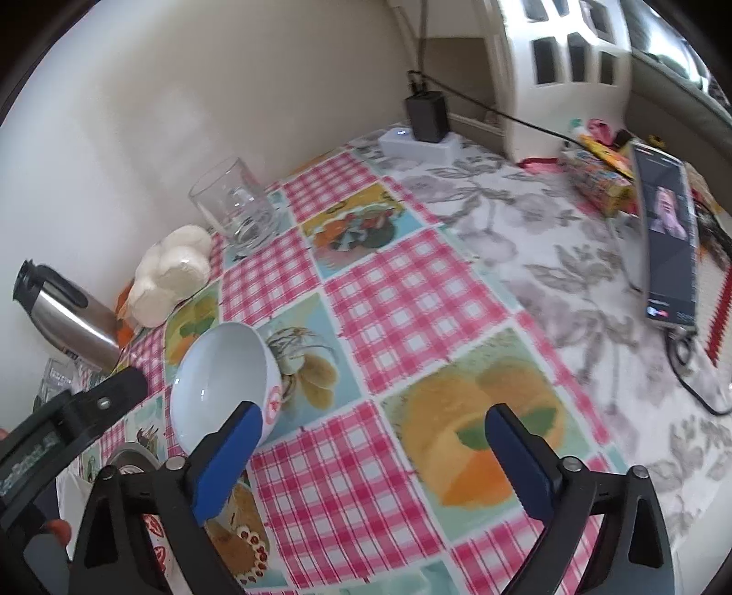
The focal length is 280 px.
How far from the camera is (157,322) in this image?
1.083 feet

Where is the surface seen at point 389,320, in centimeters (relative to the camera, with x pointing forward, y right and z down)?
(22.7, 1.5, -0.2)

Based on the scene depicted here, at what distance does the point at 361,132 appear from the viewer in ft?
1.493

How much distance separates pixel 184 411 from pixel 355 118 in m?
0.536

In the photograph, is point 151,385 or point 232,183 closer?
point 232,183

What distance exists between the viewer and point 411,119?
0.284 m

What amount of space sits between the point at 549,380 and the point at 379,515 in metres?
0.149

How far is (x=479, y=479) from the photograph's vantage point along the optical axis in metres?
0.151

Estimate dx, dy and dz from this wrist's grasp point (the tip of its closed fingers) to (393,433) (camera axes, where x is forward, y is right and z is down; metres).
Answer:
(0.054, 0.014, 0.040)

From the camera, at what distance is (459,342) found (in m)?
0.201

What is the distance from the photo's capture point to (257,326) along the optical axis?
0.884 feet

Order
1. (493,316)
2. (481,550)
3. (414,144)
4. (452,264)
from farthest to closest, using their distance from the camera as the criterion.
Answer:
1. (414,144)
2. (452,264)
3. (493,316)
4. (481,550)

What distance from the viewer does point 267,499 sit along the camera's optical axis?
182 mm

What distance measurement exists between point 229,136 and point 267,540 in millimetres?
564

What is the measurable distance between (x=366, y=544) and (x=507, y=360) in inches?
6.42

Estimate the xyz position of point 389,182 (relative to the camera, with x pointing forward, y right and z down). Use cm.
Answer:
(32.4, 2.3, -17.8)

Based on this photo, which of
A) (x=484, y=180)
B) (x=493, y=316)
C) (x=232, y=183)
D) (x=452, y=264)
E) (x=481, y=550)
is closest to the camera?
(x=481, y=550)

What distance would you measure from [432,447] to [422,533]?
6.1 cm

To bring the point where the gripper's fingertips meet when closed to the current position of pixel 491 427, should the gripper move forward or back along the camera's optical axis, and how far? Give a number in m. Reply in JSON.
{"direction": "back", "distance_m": 0.030}

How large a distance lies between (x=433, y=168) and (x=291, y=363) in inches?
11.46

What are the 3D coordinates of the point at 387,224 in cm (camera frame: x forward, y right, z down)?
(28.3, 1.7, -10.4)

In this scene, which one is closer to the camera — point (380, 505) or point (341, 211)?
point (380, 505)

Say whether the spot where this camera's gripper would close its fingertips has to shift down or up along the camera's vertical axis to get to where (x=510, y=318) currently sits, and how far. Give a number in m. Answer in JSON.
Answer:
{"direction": "up", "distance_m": 0.040}

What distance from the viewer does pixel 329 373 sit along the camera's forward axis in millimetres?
221

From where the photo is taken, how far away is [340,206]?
0.327 meters

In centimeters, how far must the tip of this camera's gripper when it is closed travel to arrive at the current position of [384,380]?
7.6

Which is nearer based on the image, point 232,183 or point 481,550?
point 481,550
